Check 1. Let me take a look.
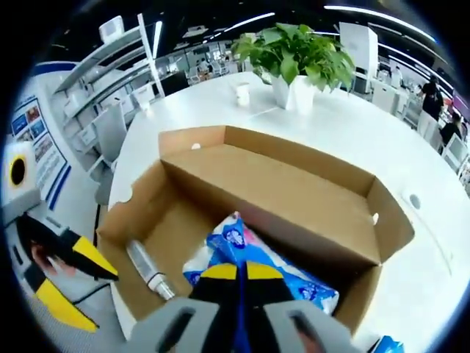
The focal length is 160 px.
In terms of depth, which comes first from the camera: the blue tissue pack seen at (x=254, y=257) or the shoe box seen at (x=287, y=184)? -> blue tissue pack
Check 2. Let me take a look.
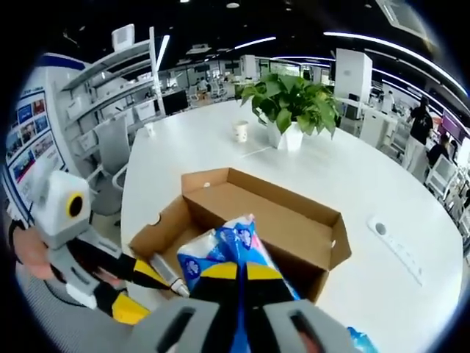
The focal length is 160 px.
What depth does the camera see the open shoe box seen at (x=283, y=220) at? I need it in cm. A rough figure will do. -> 28
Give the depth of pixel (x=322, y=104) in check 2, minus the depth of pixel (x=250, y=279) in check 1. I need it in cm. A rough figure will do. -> 31
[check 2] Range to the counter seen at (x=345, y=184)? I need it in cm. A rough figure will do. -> 42
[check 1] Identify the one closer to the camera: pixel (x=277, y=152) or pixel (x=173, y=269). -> pixel (x=173, y=269)
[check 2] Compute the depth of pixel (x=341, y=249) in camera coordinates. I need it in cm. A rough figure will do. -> 18
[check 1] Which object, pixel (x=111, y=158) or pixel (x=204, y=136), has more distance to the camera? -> pixel (x=111, y=158)
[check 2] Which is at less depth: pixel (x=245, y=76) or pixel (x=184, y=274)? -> pixel (x=184, y=274)
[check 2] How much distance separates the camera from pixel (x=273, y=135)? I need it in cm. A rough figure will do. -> 57
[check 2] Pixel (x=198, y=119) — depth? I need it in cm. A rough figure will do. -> 99
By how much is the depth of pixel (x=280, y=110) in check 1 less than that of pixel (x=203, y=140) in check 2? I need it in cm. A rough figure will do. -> 24
